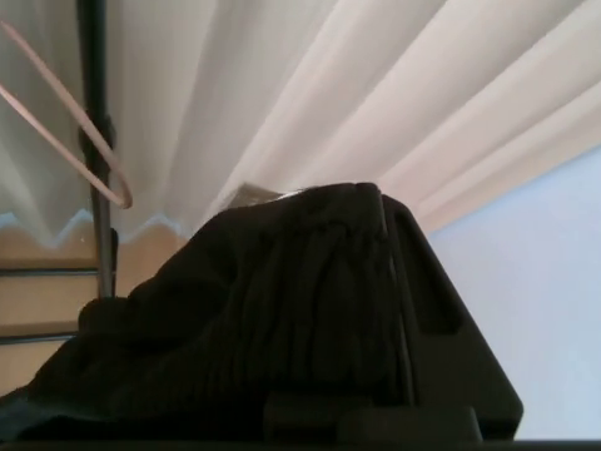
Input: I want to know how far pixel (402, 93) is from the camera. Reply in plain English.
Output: The photo places pixel (402, 93) at a depth of 69.9cm.
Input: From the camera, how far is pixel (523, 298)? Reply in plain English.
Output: Relative to the camera, pixel (523, 298) sits at a depth of 108.5cm.
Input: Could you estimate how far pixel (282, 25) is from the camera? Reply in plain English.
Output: The camera sees pixel (282, 25) at a depth of 56.3cm.
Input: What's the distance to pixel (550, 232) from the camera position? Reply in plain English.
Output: From the viewpoint of this photo, pixel (550, 232) is 102.7cm away.
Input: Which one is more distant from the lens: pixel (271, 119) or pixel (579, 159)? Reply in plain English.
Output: Between pixel (271, 119) and pixel (579, 159), the object deeper in the scene is pixel (579, 159).
